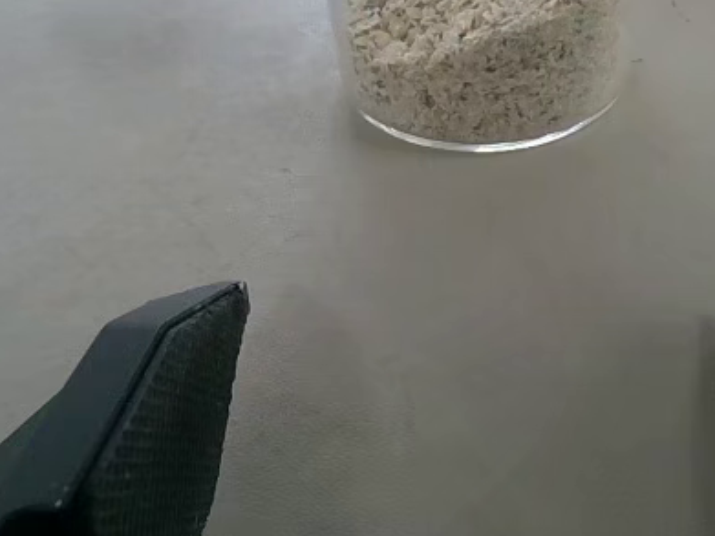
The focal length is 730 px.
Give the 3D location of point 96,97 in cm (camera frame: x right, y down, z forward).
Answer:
(-6.0, -3.9, 17.1)

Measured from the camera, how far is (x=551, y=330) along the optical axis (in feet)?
0.362

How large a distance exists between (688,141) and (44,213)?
0.417ft

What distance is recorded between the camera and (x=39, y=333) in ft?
0.411

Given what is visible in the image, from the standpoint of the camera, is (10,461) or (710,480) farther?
(710,480)

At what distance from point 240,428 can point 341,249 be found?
38 millimetres

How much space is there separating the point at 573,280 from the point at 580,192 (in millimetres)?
23

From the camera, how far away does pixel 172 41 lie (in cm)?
18.4

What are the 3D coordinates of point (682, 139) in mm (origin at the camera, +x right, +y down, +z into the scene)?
(64, -25, 137)

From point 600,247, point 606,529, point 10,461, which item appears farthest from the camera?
point 600,247

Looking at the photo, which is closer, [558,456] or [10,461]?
[10,461]

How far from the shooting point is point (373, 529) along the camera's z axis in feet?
0.309

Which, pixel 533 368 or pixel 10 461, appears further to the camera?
pixel 533 368

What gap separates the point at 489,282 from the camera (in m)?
0.120

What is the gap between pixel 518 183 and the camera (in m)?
0.137

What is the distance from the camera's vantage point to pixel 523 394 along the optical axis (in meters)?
0.103

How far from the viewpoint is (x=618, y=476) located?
0.305 feet

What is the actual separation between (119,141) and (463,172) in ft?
0.243

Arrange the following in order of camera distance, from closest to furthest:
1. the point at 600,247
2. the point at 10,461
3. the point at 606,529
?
the point at 10,461, the point at 606,529, the point at 600,247

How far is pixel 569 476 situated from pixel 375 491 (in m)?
0.026

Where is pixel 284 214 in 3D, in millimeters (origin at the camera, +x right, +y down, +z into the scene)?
(-13, -10, 138)

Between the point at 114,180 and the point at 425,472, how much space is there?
91 mm

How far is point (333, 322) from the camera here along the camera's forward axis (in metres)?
0.118
